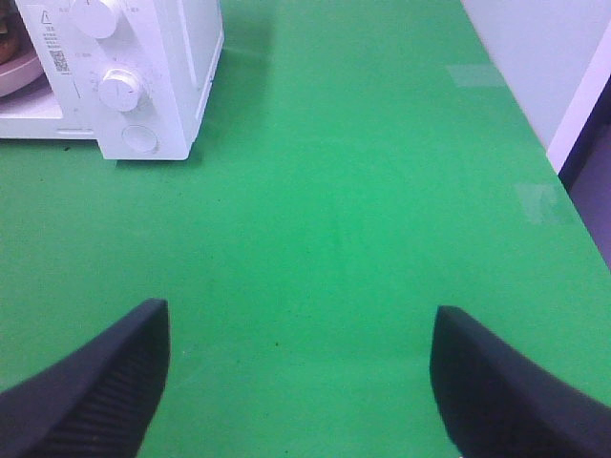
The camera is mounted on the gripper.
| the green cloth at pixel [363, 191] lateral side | Right. |
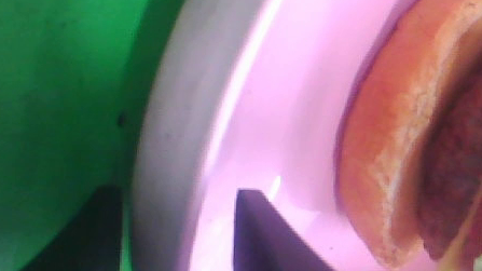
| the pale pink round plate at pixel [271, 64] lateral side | Right. |
